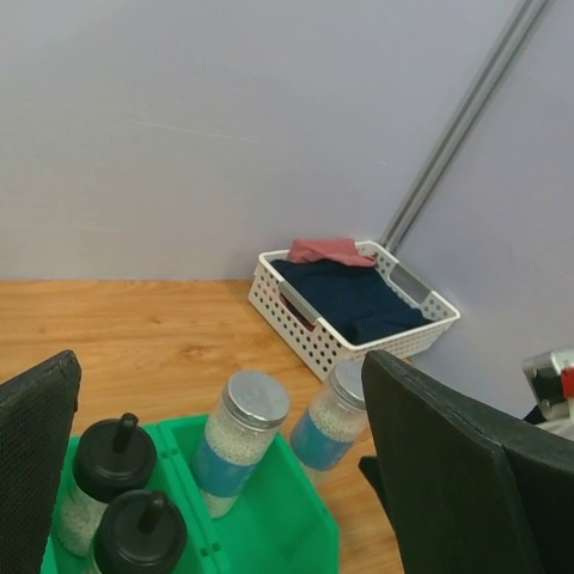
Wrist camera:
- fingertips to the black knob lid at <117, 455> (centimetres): 27
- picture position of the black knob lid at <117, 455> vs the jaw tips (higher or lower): lower
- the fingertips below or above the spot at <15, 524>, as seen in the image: above
